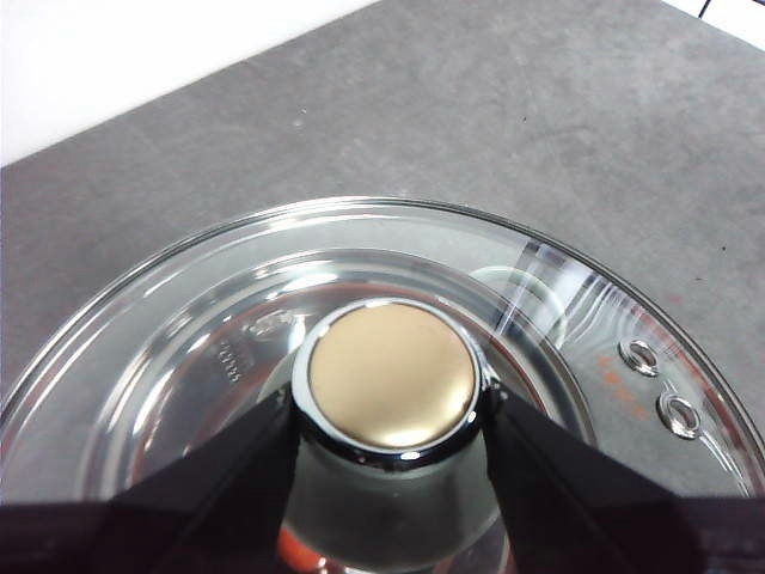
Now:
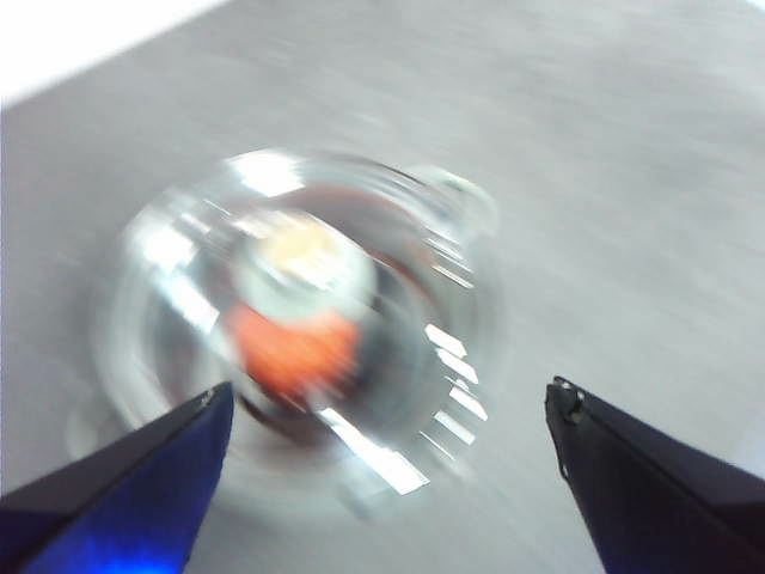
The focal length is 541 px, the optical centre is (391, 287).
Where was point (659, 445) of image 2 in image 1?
on the gripper
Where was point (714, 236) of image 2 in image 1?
out of view
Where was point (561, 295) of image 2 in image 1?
hidden
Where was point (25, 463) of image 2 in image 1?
out of view
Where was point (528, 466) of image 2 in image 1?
out of view
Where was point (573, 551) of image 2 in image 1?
out of view
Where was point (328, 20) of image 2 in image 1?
[344, 85]
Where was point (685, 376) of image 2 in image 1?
out of view
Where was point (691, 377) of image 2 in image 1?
out of view
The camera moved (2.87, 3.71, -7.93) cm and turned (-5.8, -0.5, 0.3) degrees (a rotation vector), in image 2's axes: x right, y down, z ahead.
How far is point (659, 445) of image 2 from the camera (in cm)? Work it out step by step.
Same point in image 1: it moves with the camera, so can't triangulate
Depth ≈ 9.5 cm
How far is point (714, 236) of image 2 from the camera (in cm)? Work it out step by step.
Same point in image 1: out of view, so can't triangulate
Depth ≈ 56.0 cm
